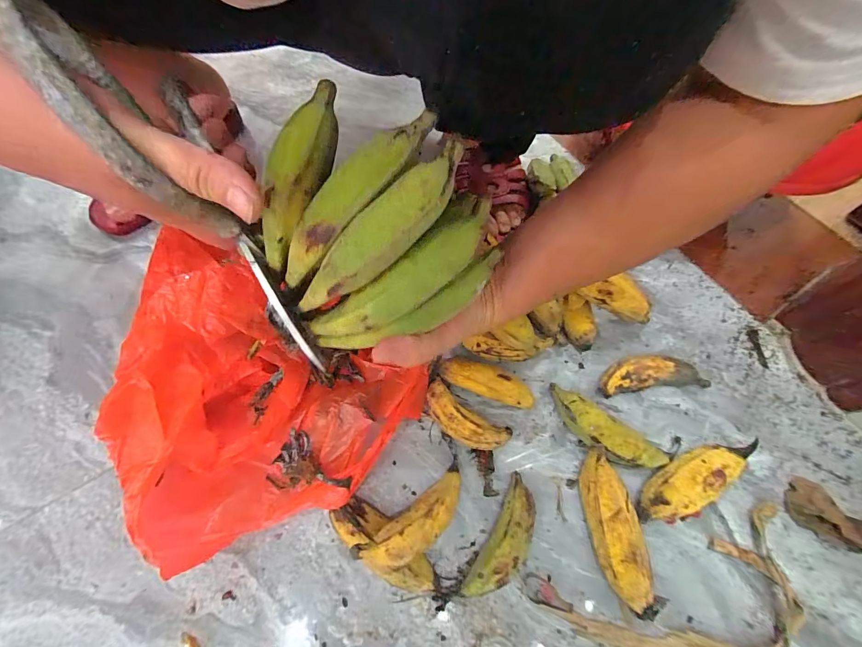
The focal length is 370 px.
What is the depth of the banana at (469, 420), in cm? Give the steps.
Edges: (429, 385), (507, 442)
Actual size ~ 9.3 cm
Size in the image = sqrt((507 - 429)**2 + (442 - 385)**2) = 97 px
Distance from the camera = focal length * actual size / size in the image = 370 * 9.3 / 97 = 35.5 cm
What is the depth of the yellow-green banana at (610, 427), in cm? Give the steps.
Edges: (549, 385), (667, 464)
Actual size ~ 13.4 cm
Size in the image = sqrt((667 - 549)**2 + (464 - 385)**2) = 142 px
Distance from the camera = focal length * actual size / size in the image = 370 * 13.4 / 142 = 34.9 cm
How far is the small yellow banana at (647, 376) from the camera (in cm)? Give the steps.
Edges: (599, 391), (707, 380)
Actual size ~ 11.0 cm
Size in the image = sqrt((707 - 599)**2 + (391 - 380)**2) = 109 px
Distance from the camera = focal length * actual size / size in the image = 370 * 11.0 / 109 = 37.3 cm
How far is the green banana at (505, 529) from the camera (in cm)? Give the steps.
Edges: (519, 473), (461, 597)
Actual size ~ 11.6 cm
Size in the image = sqrt((519 - 461)**2 + (597 - 473)**2) = 137 px
Distance from the camera = focal length * actual size / size in the image = 370 * 11.6 / 137 = 31.3 cm
